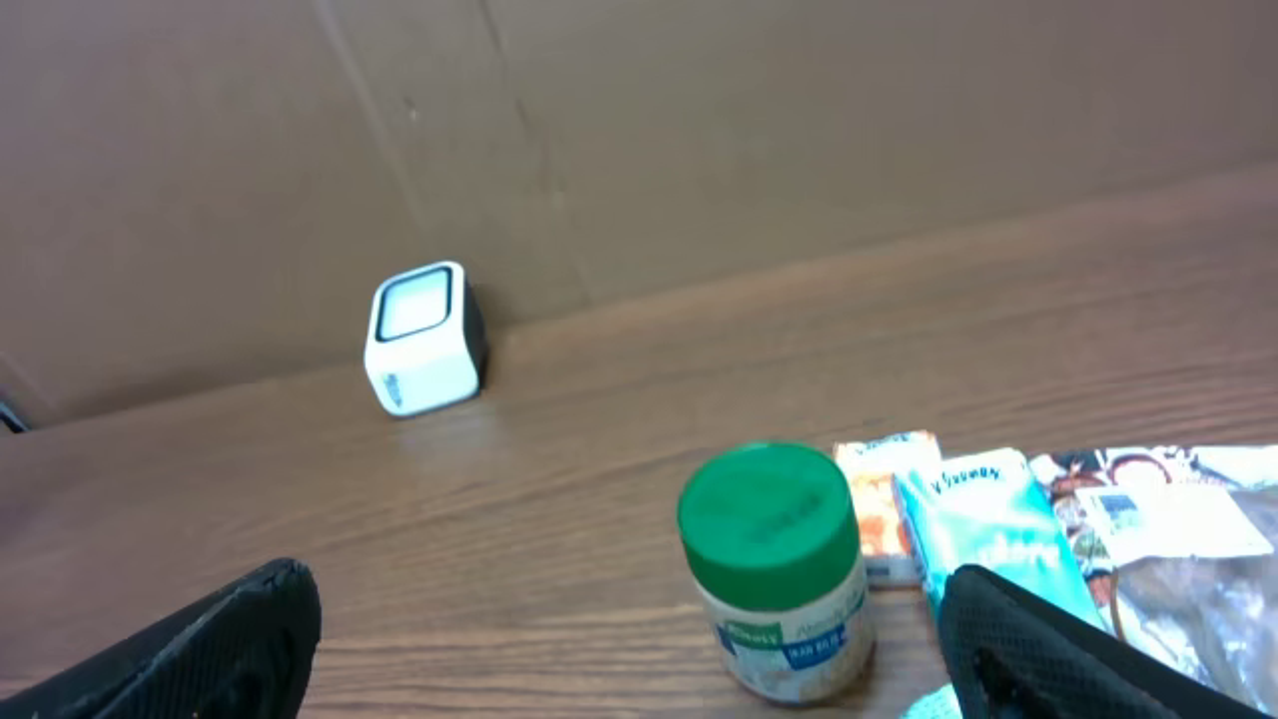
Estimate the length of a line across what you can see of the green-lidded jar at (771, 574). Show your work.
Physical span ~ 5.8 cm
Edge pixels: (701, 593), (858, 553)
Span in pixels = sqrt((858 - 701)**2 + (593 - 553)**2) = 162 px
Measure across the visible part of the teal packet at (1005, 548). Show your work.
Physical span ~ 5.3 cm
Edge pixels: (921, 576), (1060, 530)
Span in pixels = sqrt((1060 - 921)**2 + (576 - 530)**2) = 146 px
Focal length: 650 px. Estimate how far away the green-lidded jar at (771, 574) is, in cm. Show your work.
Depth = focal length * physical span / span in pixels = 650 * 5.8 / 162 = 23.3 cm
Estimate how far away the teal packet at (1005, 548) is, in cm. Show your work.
Depth = focal length * physical span / span in pixels = 650 * 5.3 / 146 = 23.6 cm
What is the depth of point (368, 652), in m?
0.345
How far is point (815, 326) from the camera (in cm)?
49.5
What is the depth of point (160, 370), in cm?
79.4
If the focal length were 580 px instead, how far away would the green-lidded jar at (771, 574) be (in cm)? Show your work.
Depth = focal length * physical span / span in pixels = 580 * 5.8 / 162 = 20.8 cm
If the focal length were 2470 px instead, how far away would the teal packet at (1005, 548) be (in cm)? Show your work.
Depth = focal length * physical span / span in pixels = 2470 * 5.3 / 146 = 89.7 cm
